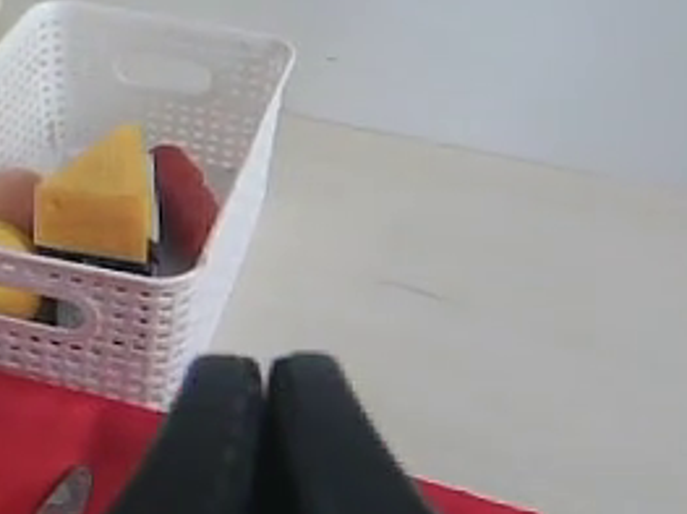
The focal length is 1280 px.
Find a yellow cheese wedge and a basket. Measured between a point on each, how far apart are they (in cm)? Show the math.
Yellow cheese wedge: at (95, 207), depth: about 55.5 cm
Basket: at (84, 69), depth: about 71.4 cm
Gap in the image plane: about 6.7 cm
Depth gap = 71.4 - 55.5 = 15.9 cm
Total distance = sqrt(gap in the image plane^2 + depth gap^2) = sqrt(6.7^2 + 15.9^2) = 17.3 cm
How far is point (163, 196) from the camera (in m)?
0.656
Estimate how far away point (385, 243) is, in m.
0.682
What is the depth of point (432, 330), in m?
0.626
